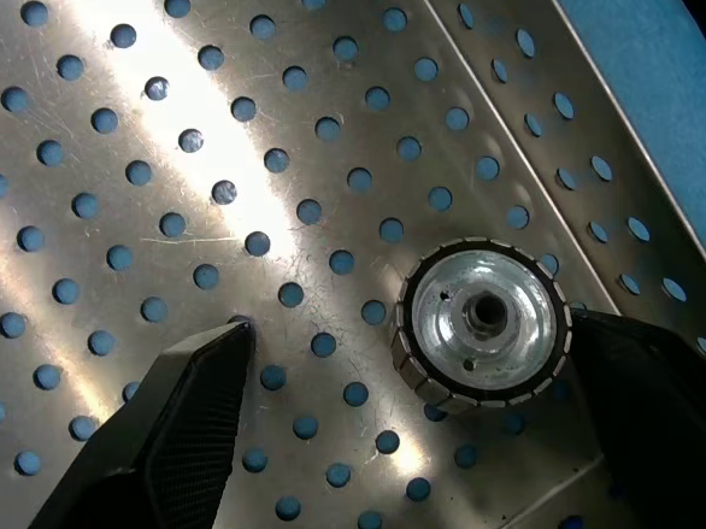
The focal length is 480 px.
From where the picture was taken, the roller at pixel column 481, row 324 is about 9.4 cm away.
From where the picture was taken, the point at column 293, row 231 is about 11.5 cm away.
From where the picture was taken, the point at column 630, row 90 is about 11.9 cm away.
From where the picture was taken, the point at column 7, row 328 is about 11.2 cm away.
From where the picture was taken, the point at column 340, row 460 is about 11.1 cm away.
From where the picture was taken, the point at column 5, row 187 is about 11.4 cm away.
